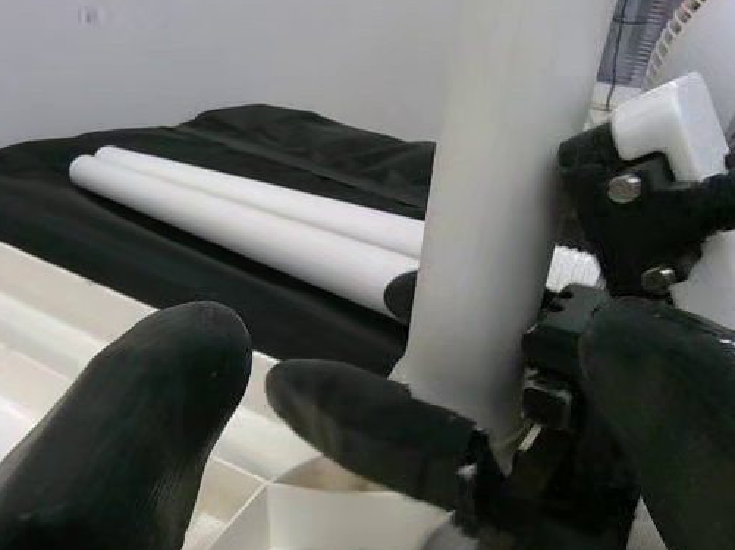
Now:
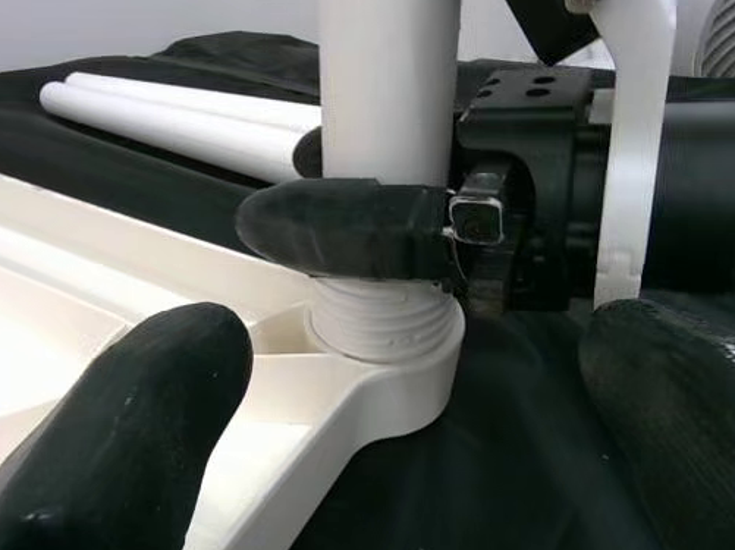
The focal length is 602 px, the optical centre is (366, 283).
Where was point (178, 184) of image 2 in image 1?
[213, 278]
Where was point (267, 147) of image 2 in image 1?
[305, 246]
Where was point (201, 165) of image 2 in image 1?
[234, 255]
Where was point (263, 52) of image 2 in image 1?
[287, 129]
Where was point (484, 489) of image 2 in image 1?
out of view
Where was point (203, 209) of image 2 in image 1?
[240, 308]
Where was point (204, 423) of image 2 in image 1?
on the gripper
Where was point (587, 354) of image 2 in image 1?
on the gripper
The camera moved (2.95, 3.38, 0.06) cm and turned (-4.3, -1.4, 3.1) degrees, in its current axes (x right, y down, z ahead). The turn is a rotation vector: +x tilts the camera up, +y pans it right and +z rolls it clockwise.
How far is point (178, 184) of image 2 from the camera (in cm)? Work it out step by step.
In image 1: (213, 278)
Lens distortion: small
Corrected for the turn = (213, 278) rotated by (4.3, 1.4, -3.1) degrees = (227, 241)
Disparity in y = 241 - 184 = 57 px
Pixels from centre = 241 - 283 = -42 px
Depth = (focal length * move down - pixels from centre * move ahead) / disparity = (602 * 3.38 - (-42) * 0.06) / 57 = (2034.76 - (-2.52)) / 57 = 2037.28 / 57 = 35.7 cm
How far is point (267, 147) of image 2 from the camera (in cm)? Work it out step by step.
In image 1: (305, 246)
Lens distortion: small
Corrected for the turn = (305, 246) rotated by (4.3, 1.4, -3.1) degrees = (316, 203)
Disparity in y = 203 - 147 = 56 px
Pixels from centre = 203 - 283 = -80 px
Depth = (focal length * move down - pixels from centre * move ahead) / disparity = (602 * 3.38 - (-80) * 0.06) / 56 = (2034.76 - (-4.8)) / 56 = 2039.56 / 56 = 36.4 cm
